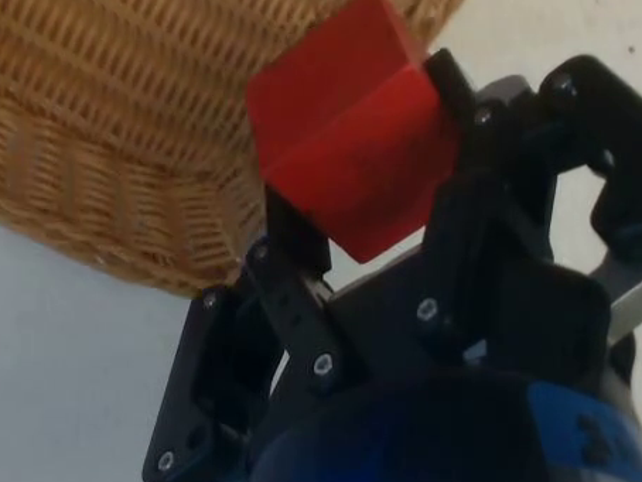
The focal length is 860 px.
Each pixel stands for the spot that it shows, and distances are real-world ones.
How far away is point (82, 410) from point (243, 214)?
177mm

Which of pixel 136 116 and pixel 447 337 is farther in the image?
pixel 136 116

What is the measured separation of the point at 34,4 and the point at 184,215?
109 mm

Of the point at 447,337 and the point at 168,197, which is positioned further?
the point at 168,197

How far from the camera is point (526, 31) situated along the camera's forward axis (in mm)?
397

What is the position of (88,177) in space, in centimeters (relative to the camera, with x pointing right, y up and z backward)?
(-10.3, 2.8, -37.6)

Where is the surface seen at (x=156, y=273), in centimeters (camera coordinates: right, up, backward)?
(-7.1, -1.4, -36.5)

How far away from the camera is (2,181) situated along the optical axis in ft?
1.145

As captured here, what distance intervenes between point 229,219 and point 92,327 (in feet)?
0.386

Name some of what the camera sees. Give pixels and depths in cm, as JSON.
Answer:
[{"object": "cube", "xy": [351, 142], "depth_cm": 21.0}]

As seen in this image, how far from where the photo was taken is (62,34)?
0.359 m

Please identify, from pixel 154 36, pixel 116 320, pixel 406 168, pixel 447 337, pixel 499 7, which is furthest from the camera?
pixel 116 320

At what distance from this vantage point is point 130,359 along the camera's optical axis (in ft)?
1.535

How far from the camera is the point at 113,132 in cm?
38.4

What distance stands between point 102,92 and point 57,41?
2.8 centimetres

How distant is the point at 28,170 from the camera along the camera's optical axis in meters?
0.359

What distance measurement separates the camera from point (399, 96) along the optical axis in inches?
8.04

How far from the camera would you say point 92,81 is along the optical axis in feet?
1.219
